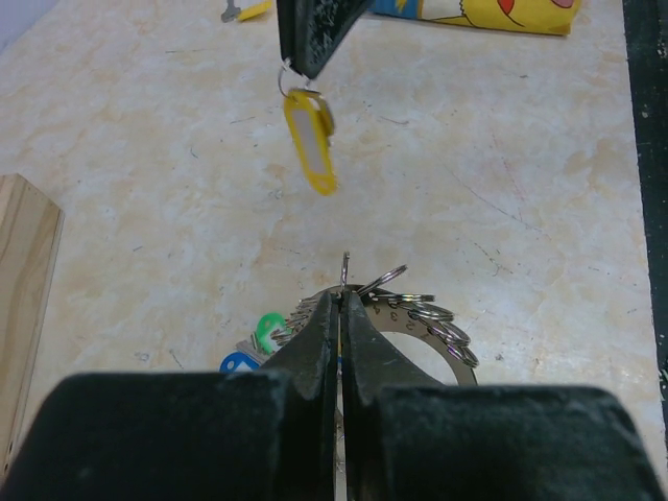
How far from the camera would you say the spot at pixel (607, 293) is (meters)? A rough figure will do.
0.25 meters
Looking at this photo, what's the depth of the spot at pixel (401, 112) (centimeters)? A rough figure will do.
36 centimeters
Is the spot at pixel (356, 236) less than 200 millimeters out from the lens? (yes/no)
no
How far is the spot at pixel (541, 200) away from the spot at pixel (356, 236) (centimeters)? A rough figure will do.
14 centimeters
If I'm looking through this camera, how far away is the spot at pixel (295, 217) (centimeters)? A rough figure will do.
32 centimeters
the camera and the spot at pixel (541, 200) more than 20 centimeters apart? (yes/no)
yes
